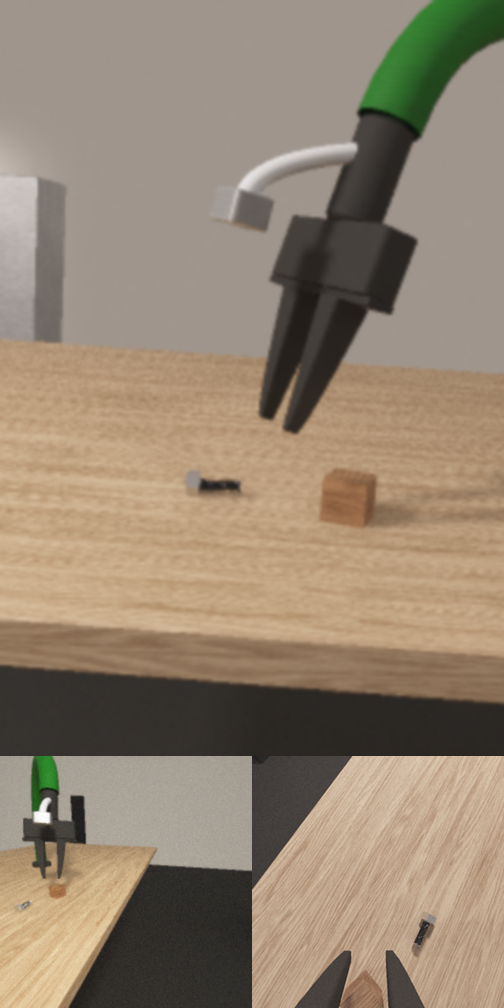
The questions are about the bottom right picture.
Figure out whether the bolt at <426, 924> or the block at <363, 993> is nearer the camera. the block
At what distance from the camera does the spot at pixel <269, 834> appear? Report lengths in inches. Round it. 43 inches
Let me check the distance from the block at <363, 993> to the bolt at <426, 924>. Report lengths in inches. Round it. 4 inches
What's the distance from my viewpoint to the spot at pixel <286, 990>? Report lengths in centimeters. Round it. 19 centimeters
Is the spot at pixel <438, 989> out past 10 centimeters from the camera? yes
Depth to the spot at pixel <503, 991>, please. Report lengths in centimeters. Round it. 19 centimeters
